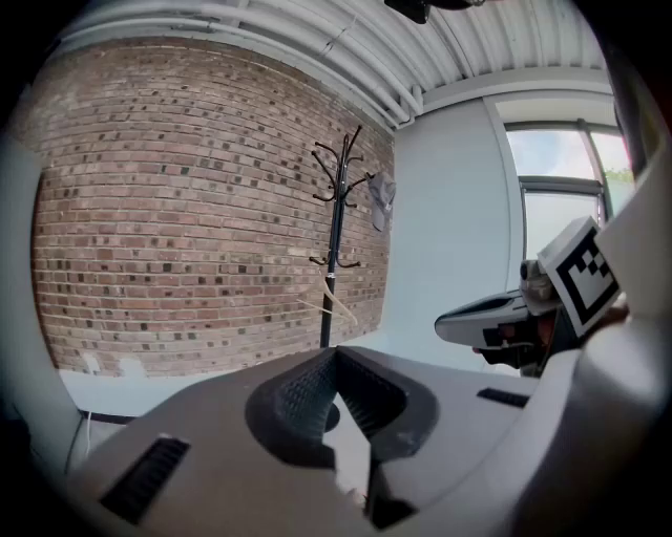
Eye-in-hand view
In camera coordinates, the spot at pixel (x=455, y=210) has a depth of 110.3 cm.
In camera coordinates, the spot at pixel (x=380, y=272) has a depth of 155.6 cm.
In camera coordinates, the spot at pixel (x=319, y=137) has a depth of 95.2 cm.
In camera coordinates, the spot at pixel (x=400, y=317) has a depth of 149.4 cm.
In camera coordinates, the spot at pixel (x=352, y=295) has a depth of 133.2 cm.
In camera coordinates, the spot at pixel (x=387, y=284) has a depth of 162.7 cm.
